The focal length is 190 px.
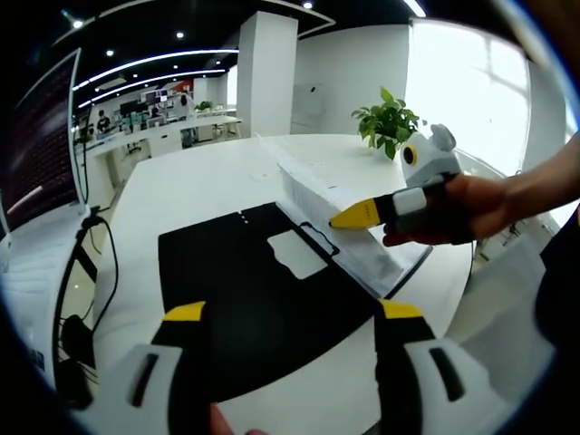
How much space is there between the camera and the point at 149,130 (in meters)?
1.957

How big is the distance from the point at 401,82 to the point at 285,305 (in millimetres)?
2858

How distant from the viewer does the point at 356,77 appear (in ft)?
7.241

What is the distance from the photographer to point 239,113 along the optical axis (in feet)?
8.936

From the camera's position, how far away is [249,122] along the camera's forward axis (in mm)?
2580

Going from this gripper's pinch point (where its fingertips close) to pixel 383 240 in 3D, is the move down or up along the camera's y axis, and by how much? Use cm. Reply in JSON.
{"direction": "up", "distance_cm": 3.2}

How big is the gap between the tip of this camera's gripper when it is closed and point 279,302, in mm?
133

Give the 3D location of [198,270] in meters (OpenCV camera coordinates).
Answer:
(-0.145, 0.083, 0.265)

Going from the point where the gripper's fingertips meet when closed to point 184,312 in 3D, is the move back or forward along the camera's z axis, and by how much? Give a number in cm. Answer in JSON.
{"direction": "back", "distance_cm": 3.4}

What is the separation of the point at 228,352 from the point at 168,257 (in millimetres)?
199

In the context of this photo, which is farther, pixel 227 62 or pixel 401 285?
pixel 227 62

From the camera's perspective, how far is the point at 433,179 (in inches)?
6.22

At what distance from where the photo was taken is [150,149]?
1.652 meters

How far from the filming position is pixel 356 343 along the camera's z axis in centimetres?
18.7

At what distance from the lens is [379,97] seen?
6.872ft

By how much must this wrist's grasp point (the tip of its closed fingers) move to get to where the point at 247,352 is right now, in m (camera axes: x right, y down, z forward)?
(-0.054, 0.095, 0.058)

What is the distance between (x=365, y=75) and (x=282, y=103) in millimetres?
1394

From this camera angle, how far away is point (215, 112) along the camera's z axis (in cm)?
417.3

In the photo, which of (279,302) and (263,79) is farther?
(263,79)

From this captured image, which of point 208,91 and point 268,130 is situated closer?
point 268,130

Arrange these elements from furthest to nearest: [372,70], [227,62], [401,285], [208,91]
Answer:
1. [208,91]
2. [227,62]
3. [372,70]
4. [401,285]

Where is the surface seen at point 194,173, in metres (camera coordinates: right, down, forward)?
(-0.336, -0.151, 0.585)

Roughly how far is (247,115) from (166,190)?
2.558 m

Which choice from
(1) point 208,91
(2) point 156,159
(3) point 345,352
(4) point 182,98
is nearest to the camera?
(3) point 345,352

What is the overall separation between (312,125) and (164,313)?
3.582 meters

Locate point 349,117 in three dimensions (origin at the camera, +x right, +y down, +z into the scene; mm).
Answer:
(893, -1557, 2589)

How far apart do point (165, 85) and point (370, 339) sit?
26.605 feet
